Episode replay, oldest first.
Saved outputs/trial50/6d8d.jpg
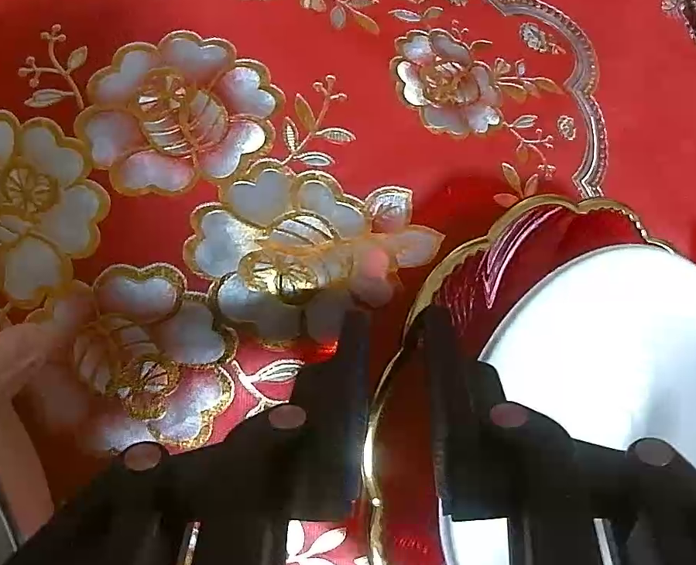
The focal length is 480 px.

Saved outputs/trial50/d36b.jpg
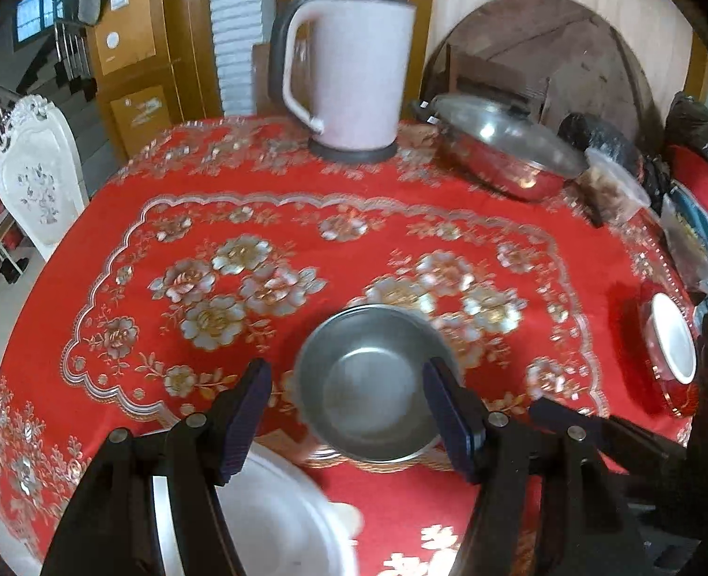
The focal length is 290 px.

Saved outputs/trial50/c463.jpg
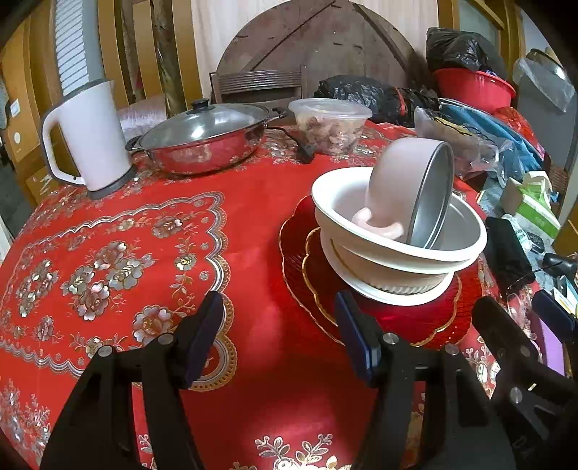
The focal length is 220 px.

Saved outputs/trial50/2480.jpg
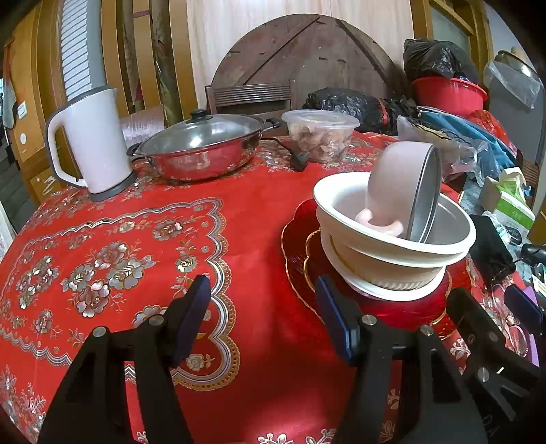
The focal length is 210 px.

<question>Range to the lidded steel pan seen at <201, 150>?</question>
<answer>0.308 m.</answer>
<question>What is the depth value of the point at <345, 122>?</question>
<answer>0.366 m.</answer>
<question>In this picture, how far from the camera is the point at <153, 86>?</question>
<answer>0.710 m.</answer>
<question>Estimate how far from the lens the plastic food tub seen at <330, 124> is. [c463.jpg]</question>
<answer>0.357 m.</answer>
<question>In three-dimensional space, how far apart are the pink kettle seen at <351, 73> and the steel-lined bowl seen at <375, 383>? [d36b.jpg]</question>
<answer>0.338 m.</answer>
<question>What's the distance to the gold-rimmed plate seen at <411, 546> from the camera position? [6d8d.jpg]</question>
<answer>0.112 m.</answer>
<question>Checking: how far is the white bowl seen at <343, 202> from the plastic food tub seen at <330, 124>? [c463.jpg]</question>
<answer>0.242 m.</answer>
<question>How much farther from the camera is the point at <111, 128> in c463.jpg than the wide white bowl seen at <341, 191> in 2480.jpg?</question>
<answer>0.128 m.</answer>
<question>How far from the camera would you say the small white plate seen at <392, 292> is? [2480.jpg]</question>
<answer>0.127 m.</answer>
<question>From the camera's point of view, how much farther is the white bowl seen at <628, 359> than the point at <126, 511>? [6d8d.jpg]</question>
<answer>0.079 m.</answer>
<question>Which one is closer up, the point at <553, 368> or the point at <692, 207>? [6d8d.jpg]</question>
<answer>The point at <553, 368>.</answer>
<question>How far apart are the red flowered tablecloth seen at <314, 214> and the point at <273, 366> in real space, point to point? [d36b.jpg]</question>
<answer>0.175 m.</answer>
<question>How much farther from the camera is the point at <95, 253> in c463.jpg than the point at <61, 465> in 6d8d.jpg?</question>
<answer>0.139 m.</answer>
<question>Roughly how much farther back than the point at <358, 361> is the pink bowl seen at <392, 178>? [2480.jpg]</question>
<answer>0.058 m.</answer>
